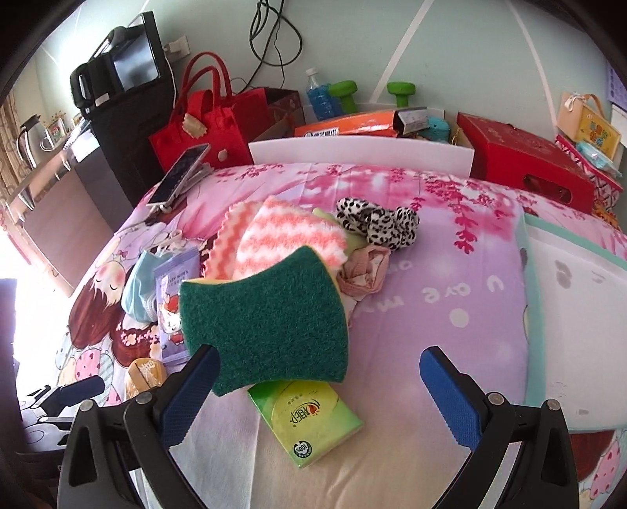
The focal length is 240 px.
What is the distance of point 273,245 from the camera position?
17.4 centimetres

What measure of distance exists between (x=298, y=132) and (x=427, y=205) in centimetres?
33.2

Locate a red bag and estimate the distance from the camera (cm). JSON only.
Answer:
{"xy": [208, 121], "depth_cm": 40.4}

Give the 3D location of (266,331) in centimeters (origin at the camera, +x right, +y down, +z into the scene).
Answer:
(-2.7, 2.9, 12.3)

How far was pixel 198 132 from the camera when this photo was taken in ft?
1.368

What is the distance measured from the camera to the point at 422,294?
0.193 metres

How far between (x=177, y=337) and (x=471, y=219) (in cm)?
33.5

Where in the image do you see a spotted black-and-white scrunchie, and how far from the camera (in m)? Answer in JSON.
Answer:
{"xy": [376, 223], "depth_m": 0.184}

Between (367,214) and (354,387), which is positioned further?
(367,214)

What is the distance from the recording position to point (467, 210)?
0.825ft

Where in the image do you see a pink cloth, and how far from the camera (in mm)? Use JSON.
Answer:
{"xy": [365, 274], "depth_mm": 187}

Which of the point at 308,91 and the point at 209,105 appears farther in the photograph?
the point at 308,91

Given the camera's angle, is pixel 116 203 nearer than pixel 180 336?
No

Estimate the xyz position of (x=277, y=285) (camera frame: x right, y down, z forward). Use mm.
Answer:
(-20, 5, 121)

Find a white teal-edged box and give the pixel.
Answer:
(580,305)

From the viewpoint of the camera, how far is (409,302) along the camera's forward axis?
19.1 cm

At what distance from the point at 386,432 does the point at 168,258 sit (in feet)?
0.894

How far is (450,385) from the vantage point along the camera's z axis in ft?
0.245

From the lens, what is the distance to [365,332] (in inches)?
7.07

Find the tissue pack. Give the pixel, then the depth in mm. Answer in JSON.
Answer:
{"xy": [306, 415], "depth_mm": 126}

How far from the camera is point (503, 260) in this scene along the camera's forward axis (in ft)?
0.657

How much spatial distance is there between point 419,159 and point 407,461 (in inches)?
15.51
